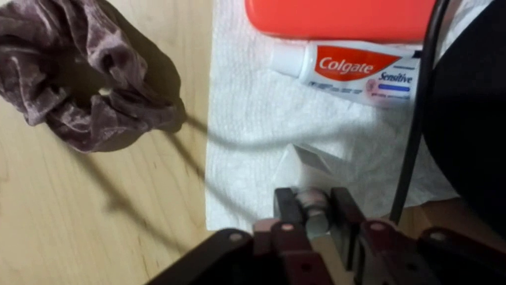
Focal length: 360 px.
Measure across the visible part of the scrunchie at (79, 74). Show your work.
Physical size ≈ 7.0 cm
Opposite edges: (17, 108), (126, 38)
Apparent size = √((126 − 17)² + (108 − 38)²) = 130 px
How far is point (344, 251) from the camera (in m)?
0.153
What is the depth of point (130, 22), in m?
0.218
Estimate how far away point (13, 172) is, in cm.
24.5
